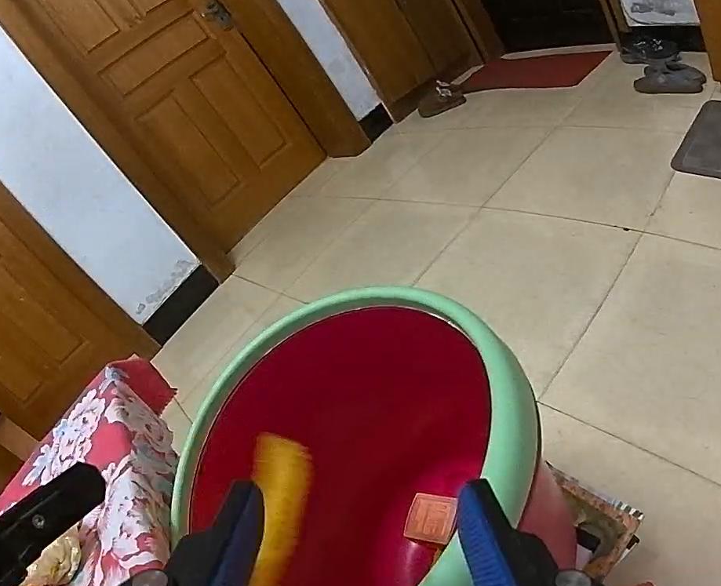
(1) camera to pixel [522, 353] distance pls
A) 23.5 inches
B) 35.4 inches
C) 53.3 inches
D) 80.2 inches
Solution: B
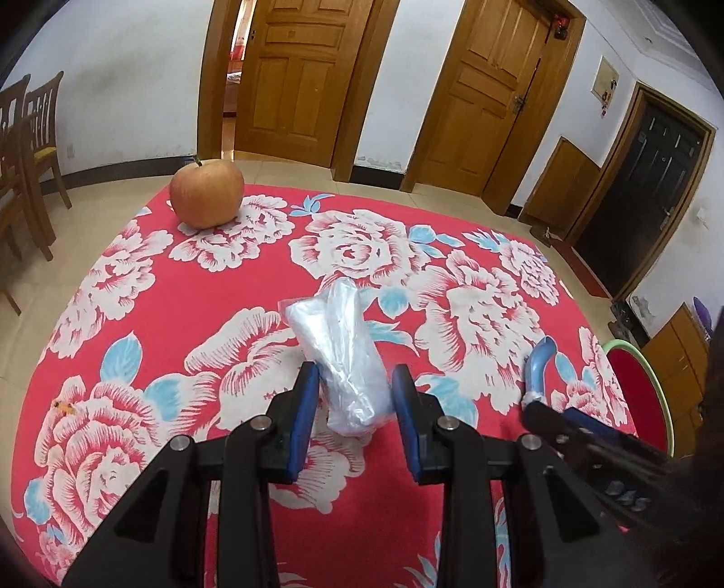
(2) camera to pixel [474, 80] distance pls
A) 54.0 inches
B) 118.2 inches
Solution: A
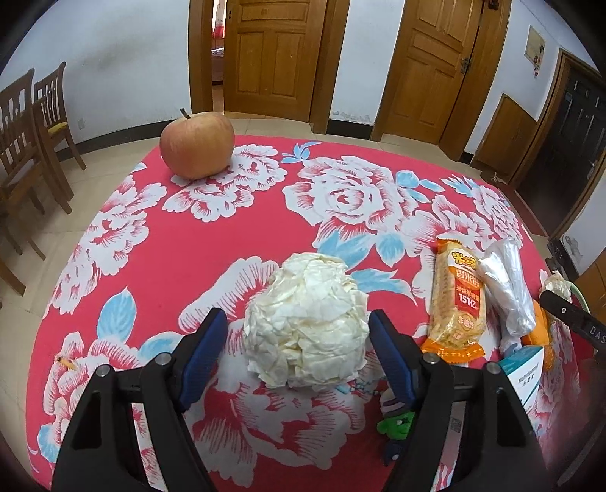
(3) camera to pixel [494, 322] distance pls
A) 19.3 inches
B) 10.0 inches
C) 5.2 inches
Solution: C
